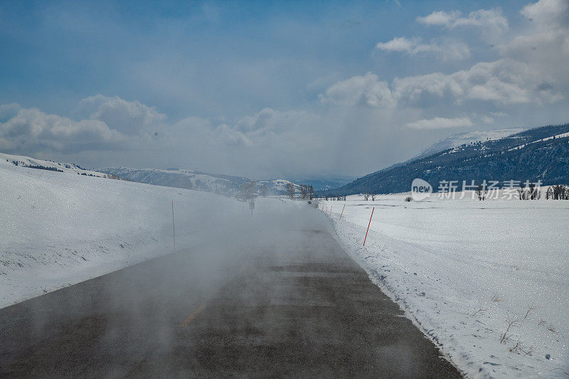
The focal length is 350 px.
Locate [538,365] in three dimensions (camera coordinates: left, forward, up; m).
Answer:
(-3.45, 4.72, -2.39)

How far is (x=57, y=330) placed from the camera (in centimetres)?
568

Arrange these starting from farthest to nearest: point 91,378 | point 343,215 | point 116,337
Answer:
point 343,215 > point 116,337 > point 91,378

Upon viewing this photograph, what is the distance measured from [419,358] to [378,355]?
55 centimetres

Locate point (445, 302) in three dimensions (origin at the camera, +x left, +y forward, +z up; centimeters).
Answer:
(-361, 780, -253)

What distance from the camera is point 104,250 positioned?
1320 centimetres

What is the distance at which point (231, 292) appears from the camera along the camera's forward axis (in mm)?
7957

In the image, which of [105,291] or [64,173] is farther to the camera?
[64,173]

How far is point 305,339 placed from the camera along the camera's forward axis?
209 inches

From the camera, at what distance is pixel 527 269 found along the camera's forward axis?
15.4 m

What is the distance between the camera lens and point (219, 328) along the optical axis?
5.68 m

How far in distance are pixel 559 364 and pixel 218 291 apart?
6.26 m

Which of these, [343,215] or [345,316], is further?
[343,215]

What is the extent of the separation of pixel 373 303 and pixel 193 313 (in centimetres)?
369

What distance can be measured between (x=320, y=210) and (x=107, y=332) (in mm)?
52536

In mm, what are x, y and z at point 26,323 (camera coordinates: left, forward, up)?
(4461, 6020, -2314)

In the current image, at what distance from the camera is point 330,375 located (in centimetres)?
418

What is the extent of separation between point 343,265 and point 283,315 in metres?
5.69

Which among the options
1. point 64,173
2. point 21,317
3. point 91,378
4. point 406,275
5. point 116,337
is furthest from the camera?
point 64,173

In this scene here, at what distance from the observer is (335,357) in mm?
4703

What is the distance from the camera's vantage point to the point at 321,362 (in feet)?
14.9

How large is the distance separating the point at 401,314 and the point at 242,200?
66.4 metres

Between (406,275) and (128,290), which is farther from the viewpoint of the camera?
(406,275)
